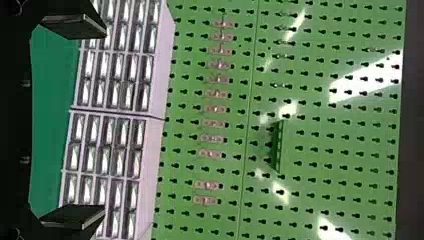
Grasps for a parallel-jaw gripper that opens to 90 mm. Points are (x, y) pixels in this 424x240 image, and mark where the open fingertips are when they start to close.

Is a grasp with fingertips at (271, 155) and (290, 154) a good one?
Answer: Yes

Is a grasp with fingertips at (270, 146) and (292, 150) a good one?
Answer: Yes

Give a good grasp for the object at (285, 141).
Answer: [[271, 153], [290, 137]]

